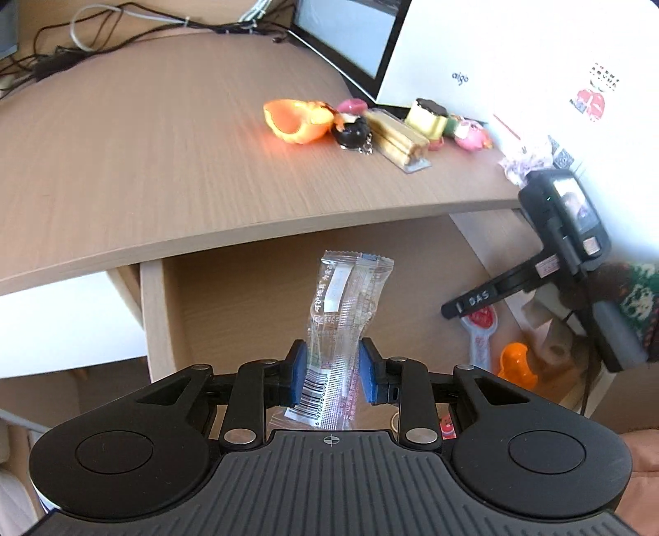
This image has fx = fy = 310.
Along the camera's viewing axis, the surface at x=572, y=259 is 0.16 metres out.
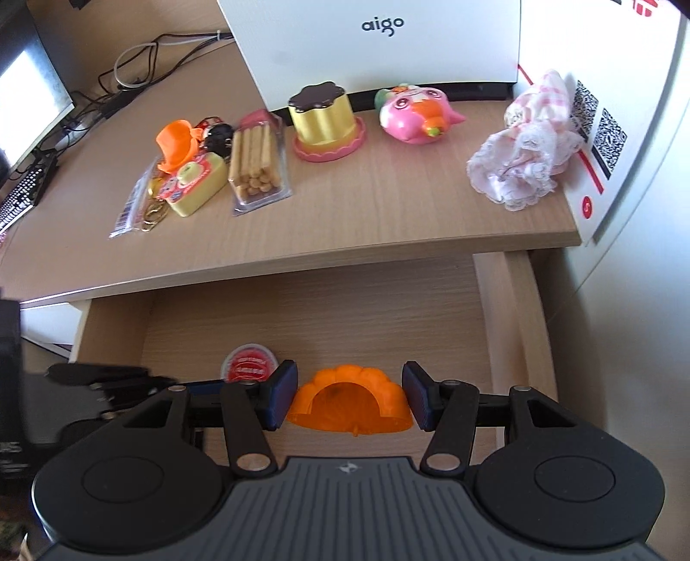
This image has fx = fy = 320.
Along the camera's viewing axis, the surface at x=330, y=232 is 0.20 metres out.
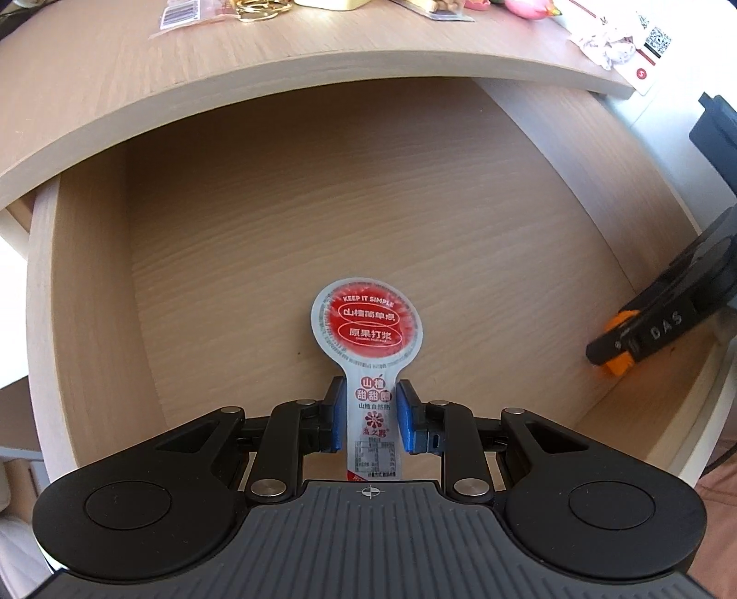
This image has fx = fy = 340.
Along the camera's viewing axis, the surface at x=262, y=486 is 0.06 metres out.
